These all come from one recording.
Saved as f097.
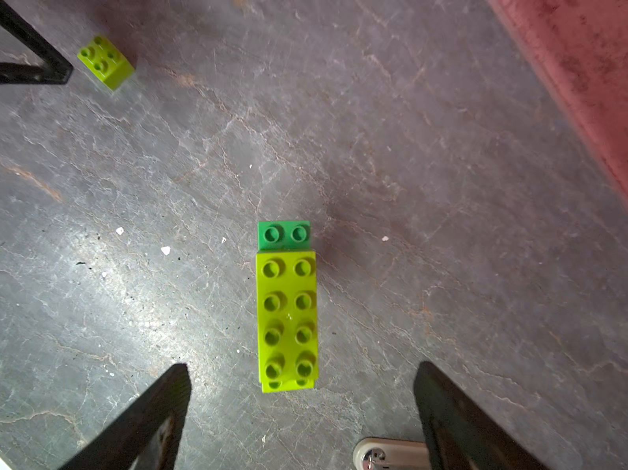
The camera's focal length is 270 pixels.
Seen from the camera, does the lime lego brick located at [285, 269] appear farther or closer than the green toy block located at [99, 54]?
closer
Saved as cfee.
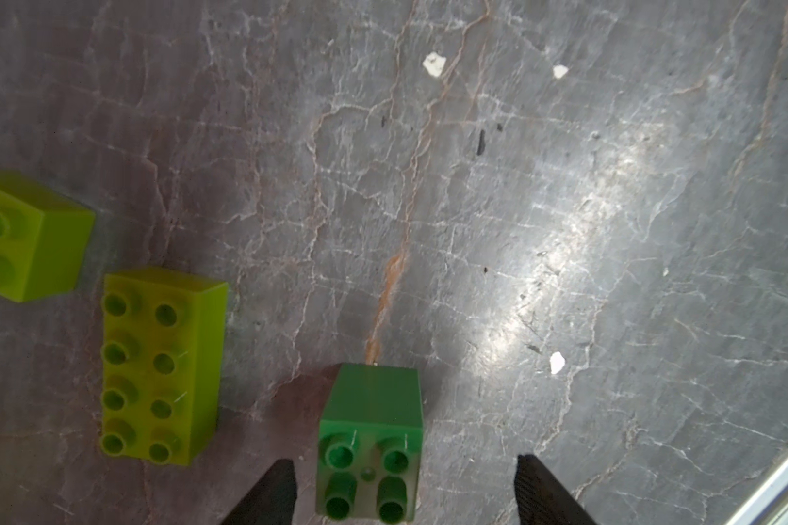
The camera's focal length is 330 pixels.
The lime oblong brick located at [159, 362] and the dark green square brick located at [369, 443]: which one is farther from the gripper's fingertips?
the lime oblong brick
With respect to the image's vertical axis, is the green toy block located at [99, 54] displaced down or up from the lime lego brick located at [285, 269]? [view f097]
up
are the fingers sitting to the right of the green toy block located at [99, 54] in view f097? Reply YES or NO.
YES
